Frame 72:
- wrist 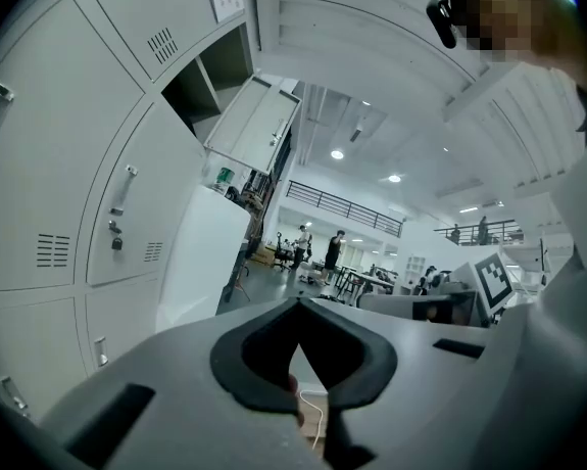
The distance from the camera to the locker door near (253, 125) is 0.50 m.
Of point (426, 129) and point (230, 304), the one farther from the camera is point (230, 304).
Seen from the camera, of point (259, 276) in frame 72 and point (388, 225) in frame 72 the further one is point (388, 225) in frame 72.
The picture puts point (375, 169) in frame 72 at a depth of 5.19 m.
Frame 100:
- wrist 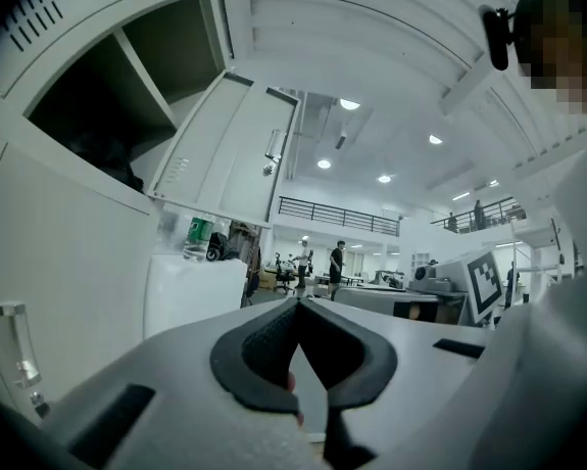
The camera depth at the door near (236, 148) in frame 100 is 0.30 m.
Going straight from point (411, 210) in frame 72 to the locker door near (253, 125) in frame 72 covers 7.64 m.
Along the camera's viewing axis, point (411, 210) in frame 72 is 5.83 m out.
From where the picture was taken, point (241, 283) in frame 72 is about 2.48 m away.
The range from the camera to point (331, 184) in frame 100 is 6.05 m.
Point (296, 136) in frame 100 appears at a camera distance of 4.14 m.
